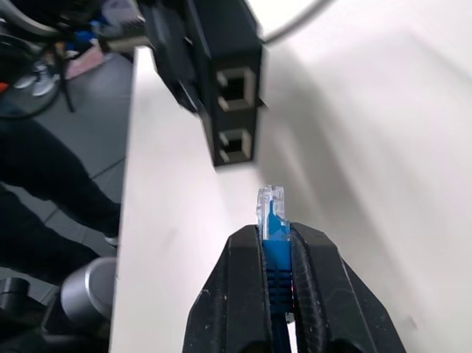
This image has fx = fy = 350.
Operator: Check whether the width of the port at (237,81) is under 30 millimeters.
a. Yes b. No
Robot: a
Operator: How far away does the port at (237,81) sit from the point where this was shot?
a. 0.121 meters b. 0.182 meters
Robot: a
